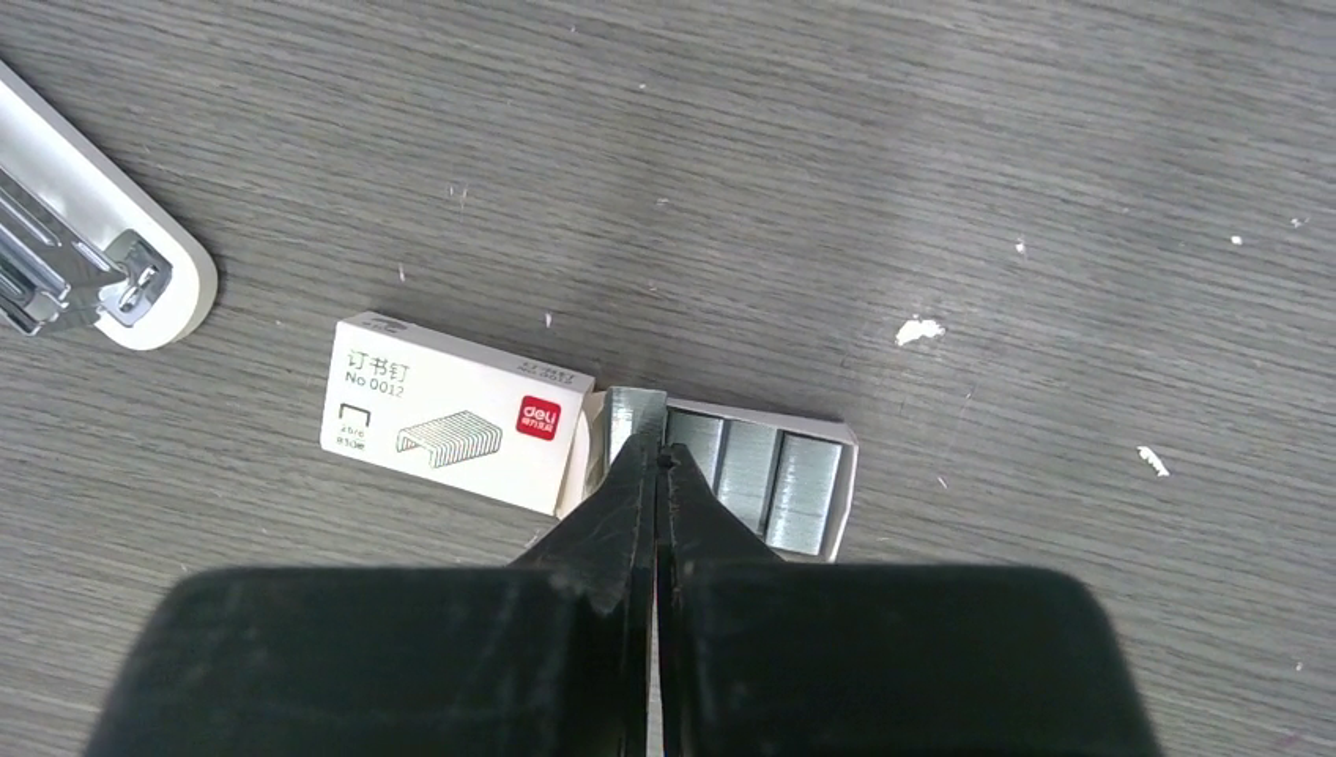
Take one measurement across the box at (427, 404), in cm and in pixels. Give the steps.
Real size: about 5.7 cm
Edge pixels: (330, 376), (587, 450)
Apparent size = sqrt((587 - 330)^2 + (450 - 376)^2) = 267 px
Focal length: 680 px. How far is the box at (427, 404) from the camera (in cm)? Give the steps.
Depth = focal length * real size / apparent size = 680 * 5.7 / 267 = 14.5 cm
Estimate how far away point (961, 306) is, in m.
0.148
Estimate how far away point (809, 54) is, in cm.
13.7
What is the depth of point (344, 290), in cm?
15.5
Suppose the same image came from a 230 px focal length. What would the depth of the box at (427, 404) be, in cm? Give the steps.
Depth = focal length * real size / apparent size = 230 * 5.7 / 267 = 4.9 cm
